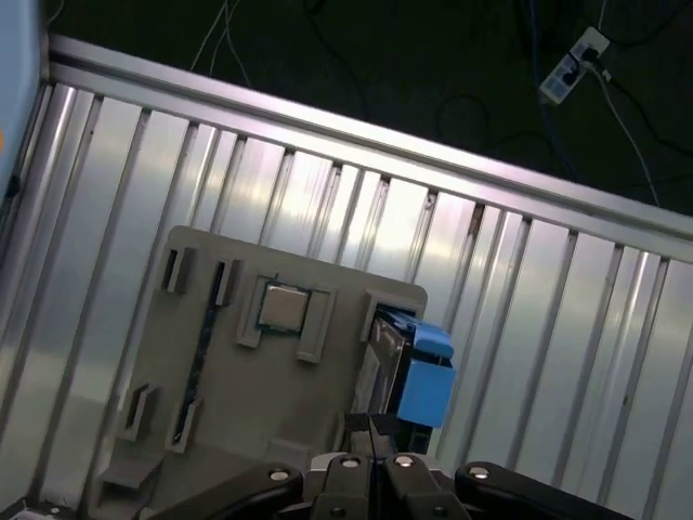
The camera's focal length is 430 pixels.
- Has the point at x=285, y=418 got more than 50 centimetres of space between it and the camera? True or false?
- false
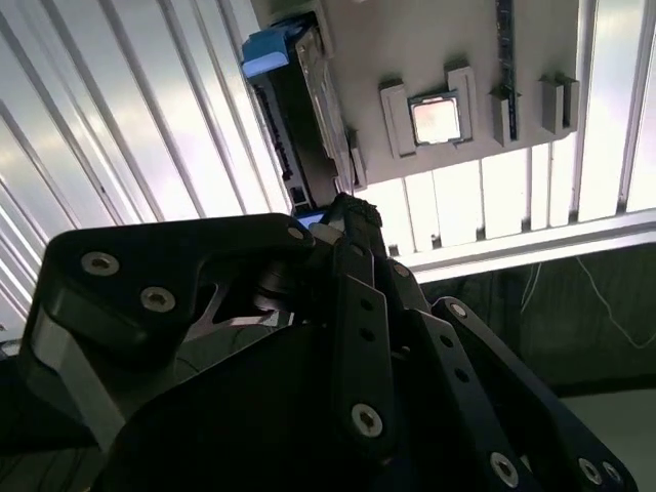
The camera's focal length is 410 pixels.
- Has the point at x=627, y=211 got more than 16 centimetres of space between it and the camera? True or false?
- true
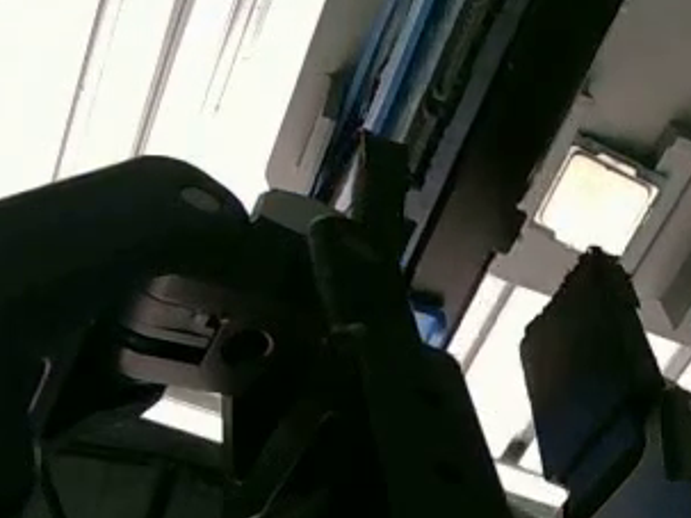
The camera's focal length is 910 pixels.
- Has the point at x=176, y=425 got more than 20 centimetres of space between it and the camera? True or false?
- true
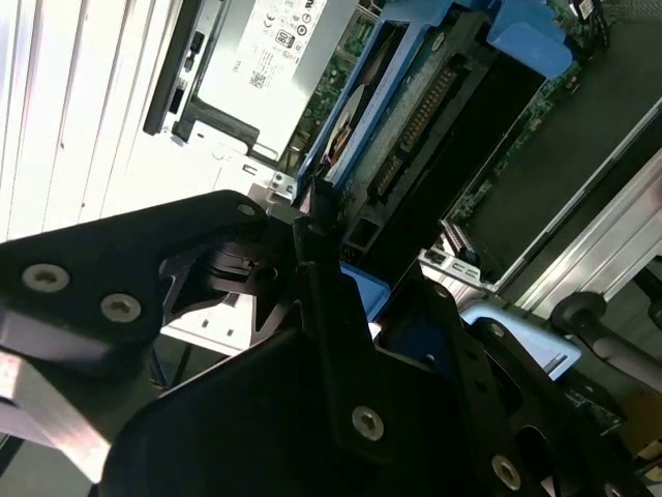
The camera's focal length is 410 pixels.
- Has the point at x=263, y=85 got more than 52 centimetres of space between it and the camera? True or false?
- false
